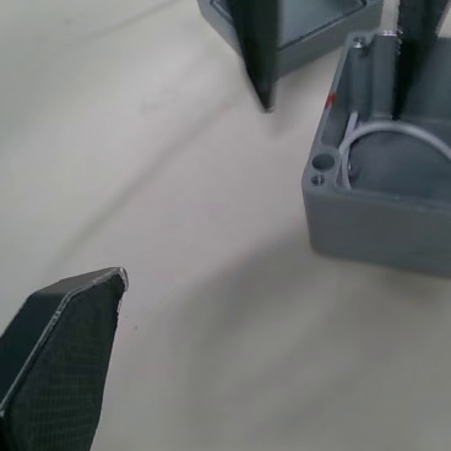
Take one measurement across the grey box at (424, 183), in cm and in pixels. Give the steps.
True size ≈ 7.9 cm
Opposite edges: (418, 271), (436, 44)
Size in pixels = sqrt((436 - 418)^2 + (271 - 44)^2) = 228 px
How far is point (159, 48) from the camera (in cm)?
25.0
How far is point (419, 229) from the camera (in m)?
0.143
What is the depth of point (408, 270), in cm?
16.8
